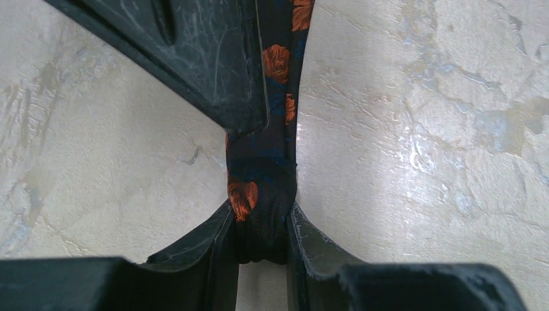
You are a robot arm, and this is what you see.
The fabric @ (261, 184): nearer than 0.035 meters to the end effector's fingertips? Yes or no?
yes
